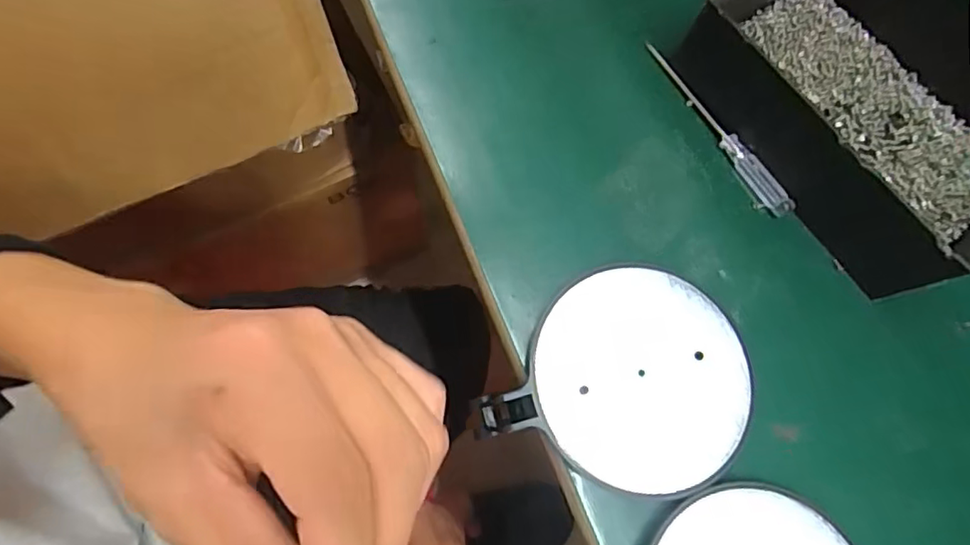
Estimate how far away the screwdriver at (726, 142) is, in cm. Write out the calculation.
Edges: (645, 46), (785, 216)
True size across the view ≈ 11.7 cm
Size in the image = √((785 − 645)² + (216 − 46)²) = 220 px
Focal length ≈ 570 px
Distance = focal length × true size / size in the image = 570 × 11.7 / 220 = 30.3 cm
